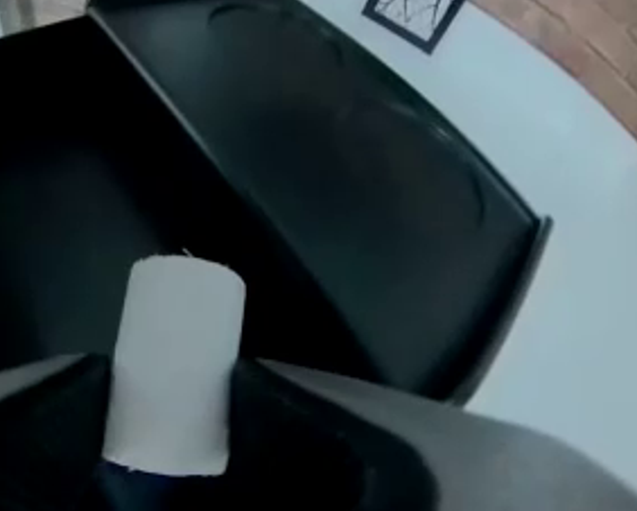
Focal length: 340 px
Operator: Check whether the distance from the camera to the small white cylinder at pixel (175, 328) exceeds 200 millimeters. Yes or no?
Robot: no
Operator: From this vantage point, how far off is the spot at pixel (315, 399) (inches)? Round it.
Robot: 3 inches.
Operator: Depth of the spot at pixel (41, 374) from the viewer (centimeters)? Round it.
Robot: Close to 6 centimeters.
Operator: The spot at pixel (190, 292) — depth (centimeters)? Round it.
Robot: It's roughly 10 centimeters from the lens.
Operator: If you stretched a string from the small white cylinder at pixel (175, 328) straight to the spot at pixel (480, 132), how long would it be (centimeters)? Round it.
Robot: Looks like 59 centimeters.
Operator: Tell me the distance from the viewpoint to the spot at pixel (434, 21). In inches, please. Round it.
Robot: It's roughly 16 inches from the lens.
